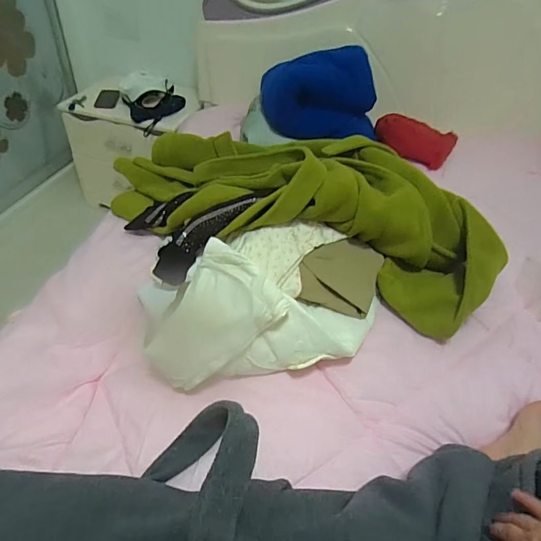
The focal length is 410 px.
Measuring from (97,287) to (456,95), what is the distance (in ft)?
4.927

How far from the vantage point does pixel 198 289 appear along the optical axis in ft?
2.123

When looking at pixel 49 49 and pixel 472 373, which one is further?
pixel 49 49

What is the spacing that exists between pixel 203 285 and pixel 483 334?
20.70 inches

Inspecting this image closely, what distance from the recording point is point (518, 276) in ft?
2.818

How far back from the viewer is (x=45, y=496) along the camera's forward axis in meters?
0.499

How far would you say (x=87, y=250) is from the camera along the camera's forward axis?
90.9 cm

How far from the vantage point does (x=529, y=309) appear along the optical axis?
823 mm

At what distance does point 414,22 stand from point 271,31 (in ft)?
1.709

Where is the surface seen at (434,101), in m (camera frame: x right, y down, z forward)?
(0.645, -0.667, 1.607)

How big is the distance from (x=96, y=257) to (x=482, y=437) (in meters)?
0.813

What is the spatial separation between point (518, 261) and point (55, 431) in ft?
3.071

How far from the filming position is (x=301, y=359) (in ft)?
2.156

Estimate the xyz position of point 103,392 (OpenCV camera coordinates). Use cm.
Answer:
(-27.7, 20.3, 67.6)

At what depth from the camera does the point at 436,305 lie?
77.6 cm

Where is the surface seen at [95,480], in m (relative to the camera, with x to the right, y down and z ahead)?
(-0.214, 0.256, 0.498)

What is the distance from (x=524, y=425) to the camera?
2.049ft

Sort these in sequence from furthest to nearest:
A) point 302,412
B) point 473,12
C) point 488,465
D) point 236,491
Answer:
1. point 473,12
2. point 302,412
3. point 488,465
4. point 236,491

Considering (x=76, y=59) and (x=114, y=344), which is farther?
(x=76, y=59)

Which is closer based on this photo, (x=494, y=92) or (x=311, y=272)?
(x=311, y=272)

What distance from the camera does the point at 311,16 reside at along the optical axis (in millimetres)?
1503

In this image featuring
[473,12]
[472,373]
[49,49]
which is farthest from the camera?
[49,49]

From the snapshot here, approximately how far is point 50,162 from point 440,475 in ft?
6.000
